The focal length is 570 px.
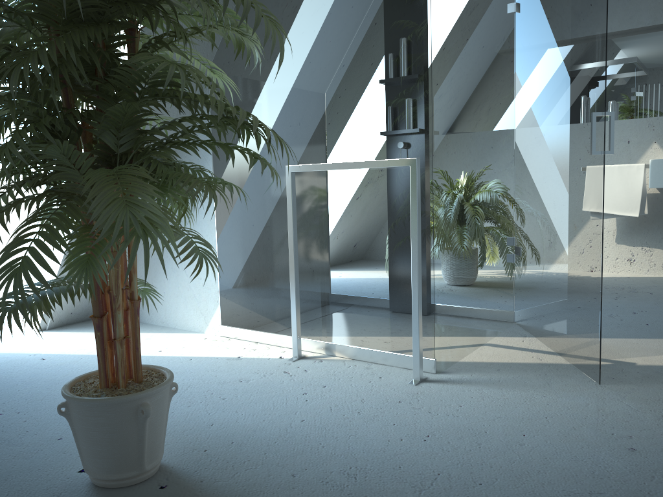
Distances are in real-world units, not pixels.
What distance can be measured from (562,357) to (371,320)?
0.84m

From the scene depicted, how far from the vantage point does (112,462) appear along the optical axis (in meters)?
1.47

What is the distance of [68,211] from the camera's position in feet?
4.31

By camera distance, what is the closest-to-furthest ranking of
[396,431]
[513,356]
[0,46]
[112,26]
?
1. [0,46]
2. [112,26]
3. [396,431]
4. [513,356]

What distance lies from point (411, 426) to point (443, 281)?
5.34 feet

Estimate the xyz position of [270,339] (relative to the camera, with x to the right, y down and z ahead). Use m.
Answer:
(-0.30, 0.45, 2.81)

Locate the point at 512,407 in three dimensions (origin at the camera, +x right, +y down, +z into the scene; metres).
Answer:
(0.61, 0.54, 1.95)

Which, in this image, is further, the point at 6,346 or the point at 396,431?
the point at 6,346

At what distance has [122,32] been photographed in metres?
2.55

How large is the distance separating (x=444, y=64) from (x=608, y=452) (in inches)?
89.5

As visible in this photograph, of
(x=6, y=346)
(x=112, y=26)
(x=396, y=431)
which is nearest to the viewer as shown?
(x=112, y=26)

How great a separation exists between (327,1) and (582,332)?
5.63ft

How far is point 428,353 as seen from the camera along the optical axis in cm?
233

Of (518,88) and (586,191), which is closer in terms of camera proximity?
(586,191)

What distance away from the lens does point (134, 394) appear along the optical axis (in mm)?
1436

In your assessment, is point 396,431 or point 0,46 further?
point 396,431

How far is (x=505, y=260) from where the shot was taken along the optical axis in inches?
123

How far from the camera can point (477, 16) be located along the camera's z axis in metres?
3.08

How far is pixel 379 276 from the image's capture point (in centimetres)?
242

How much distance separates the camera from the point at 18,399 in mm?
2167

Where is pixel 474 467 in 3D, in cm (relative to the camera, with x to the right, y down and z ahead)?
(39, 59, 154)

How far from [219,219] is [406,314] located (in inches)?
44.6

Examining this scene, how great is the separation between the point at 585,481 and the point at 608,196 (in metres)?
3.51
